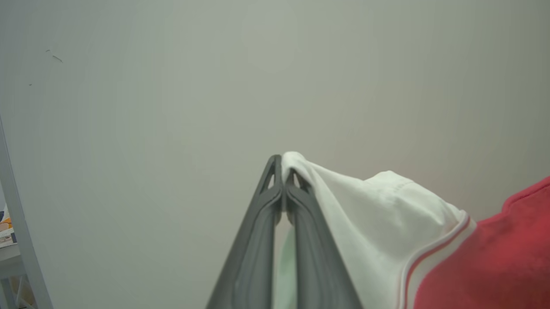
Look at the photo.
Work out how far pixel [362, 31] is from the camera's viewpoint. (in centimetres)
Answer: around 26.9 centimetres
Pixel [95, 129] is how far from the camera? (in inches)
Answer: around 11.5 inches
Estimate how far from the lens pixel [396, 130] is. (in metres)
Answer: around 0.289 metres
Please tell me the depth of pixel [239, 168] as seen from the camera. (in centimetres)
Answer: around 29.9 centimetres
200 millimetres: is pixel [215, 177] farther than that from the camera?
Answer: yes
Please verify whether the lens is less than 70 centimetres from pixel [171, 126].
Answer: yes
